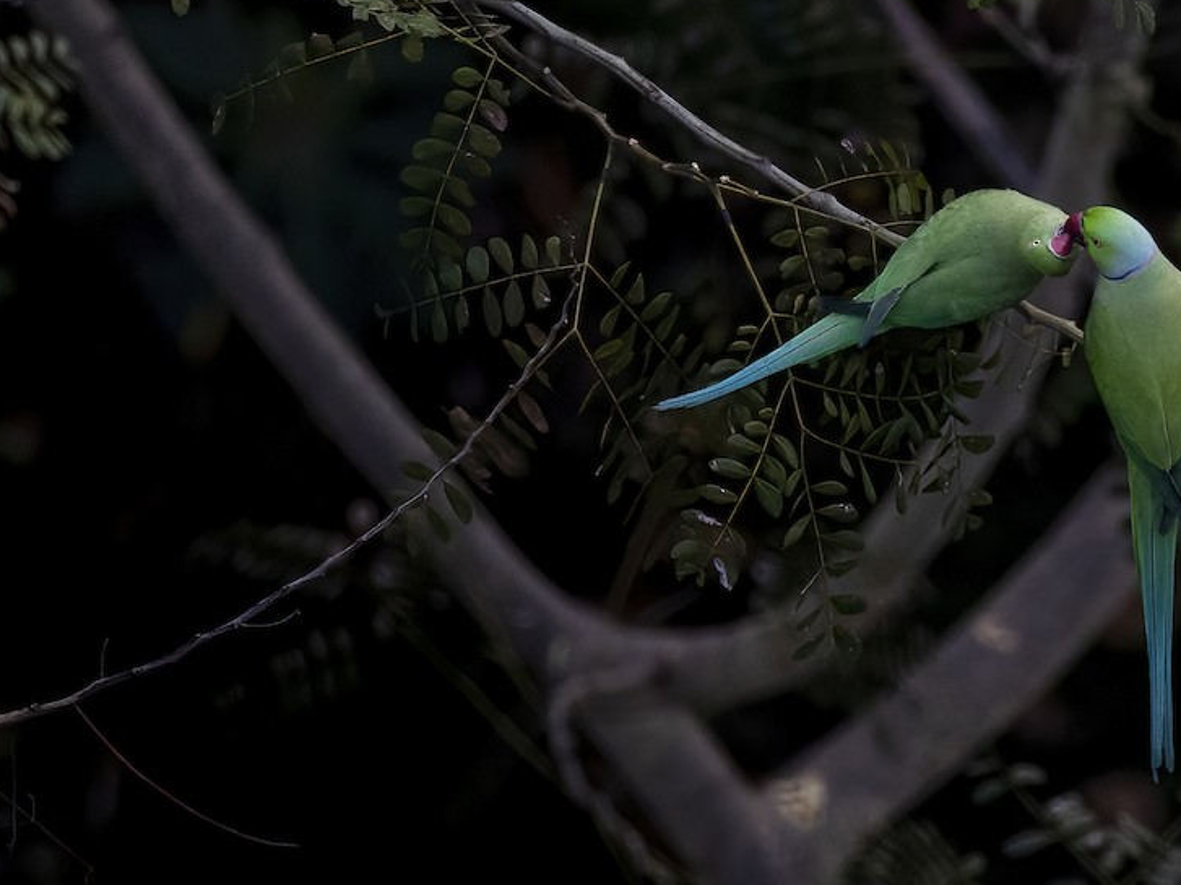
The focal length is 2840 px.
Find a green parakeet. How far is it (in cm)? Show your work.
Location: (1150, 414)
Endpoints: (1128, 216), (1170, 768)
Size in the image = √((1170 - 1128)² + (768 - 216)²) = 554 px
True size ≈ 38.0 cm
Depth = focal length × true size / size in the image = 2840 × 38.0 / 554 = 194.8 cm
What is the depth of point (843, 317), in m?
1.87
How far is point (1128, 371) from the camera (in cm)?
193.6
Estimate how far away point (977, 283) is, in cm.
188.7
